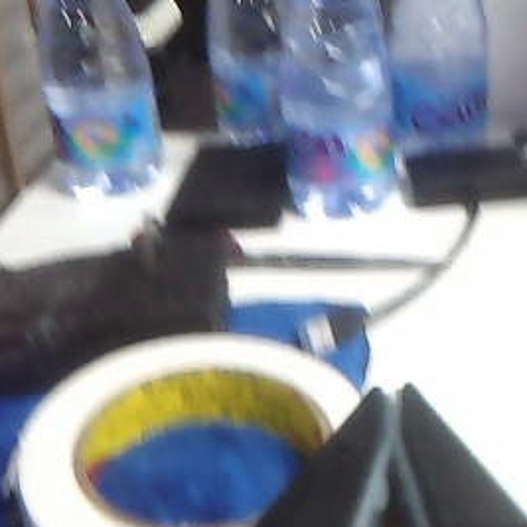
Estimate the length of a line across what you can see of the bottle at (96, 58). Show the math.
Real size ≈ 6.3 cm
Opposite edges: (42, 69), (143, 50)
Apparent size = √((143 − 42)² + (69 − 50)²) = 103 px
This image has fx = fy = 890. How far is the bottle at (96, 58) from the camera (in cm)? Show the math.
Distance from the camera = focal length × real size / apparent size = 890 × 6.3 / 103 = 54.4 cm
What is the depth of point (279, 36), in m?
0.589
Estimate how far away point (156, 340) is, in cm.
36.7
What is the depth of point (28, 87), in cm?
192.1
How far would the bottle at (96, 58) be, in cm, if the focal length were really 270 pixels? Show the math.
Distance from the camera = focal length × real size / apparent size = 270 × 6.3 / 103 = 16.5 cm
